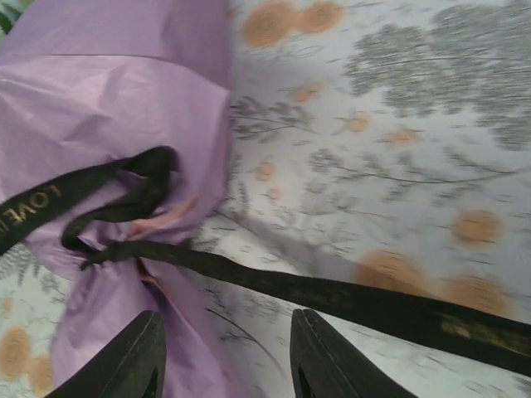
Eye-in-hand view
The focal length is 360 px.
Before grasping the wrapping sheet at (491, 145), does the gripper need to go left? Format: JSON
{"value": false}
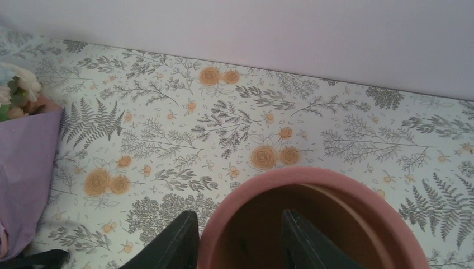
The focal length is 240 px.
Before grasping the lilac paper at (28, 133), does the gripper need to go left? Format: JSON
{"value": true}
